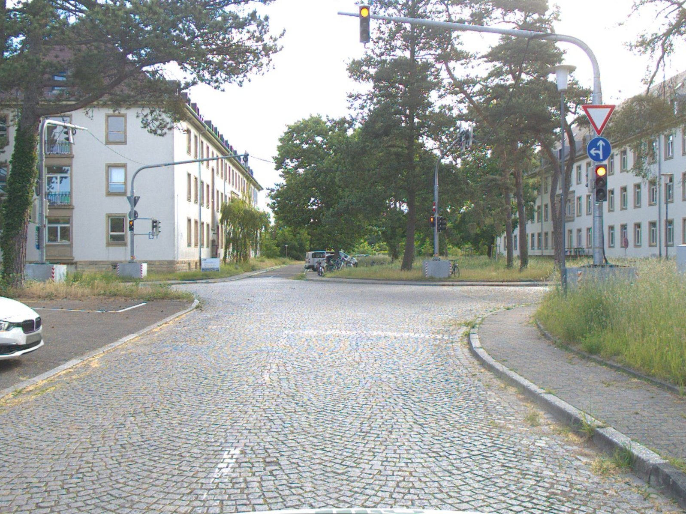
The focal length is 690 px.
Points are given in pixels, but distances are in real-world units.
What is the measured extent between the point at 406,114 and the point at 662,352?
3964 cm

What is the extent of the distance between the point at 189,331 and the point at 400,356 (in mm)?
5591

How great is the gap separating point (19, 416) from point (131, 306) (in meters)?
13.2

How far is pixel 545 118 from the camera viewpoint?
115 feet

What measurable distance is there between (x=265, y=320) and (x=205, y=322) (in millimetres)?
1425

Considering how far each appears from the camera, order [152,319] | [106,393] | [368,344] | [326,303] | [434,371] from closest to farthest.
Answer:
[106,393] < [434,371] < [368,344] < [152,319] < [326,303]

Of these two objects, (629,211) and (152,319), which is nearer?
(152,319)

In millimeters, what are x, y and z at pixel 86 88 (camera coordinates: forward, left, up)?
(19456, 7256, 4555)

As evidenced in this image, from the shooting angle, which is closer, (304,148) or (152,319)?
(152,319)

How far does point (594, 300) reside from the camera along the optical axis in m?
11.2

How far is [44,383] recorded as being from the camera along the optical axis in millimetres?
8976

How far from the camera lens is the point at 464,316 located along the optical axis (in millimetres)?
17835

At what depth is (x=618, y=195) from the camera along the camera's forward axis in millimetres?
69081

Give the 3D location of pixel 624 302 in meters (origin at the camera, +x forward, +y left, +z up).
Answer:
(11.59, -4.69, -0.72)

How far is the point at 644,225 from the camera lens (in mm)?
63727

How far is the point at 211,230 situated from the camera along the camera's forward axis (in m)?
65.3

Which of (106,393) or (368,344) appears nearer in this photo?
(106,393)

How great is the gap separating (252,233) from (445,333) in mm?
56229

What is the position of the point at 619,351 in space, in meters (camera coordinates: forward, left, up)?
(9.25, -3.67, -1.20)

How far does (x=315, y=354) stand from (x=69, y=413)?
4379 mm

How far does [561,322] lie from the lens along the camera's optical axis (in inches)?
462

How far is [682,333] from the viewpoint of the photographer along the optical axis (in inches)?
303

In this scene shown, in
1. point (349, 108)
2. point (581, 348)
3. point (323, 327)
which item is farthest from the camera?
point (349, 108)
